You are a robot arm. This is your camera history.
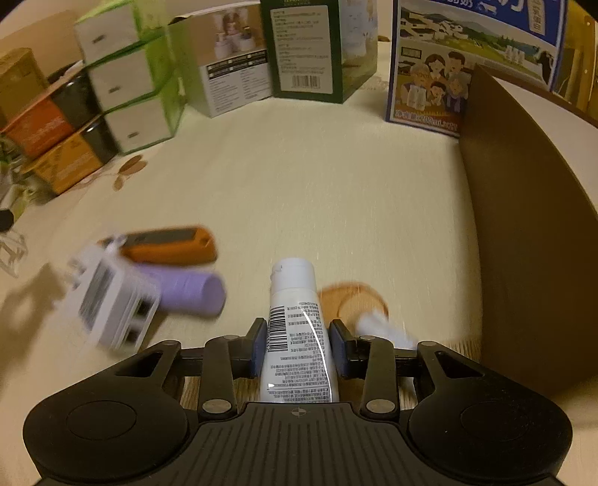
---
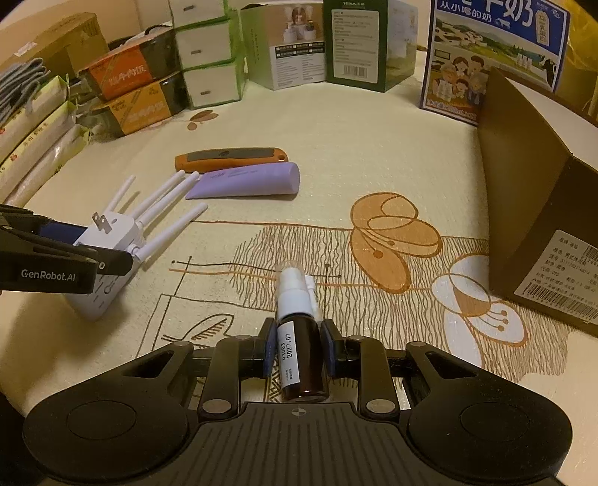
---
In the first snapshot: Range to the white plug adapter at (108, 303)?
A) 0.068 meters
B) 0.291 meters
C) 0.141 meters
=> C)
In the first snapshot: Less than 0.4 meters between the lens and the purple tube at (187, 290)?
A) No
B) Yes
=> B)
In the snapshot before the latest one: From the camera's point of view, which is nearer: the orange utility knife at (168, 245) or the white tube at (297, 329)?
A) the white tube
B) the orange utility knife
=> A)
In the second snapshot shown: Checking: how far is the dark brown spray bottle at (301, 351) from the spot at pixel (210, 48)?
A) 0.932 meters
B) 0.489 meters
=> B)
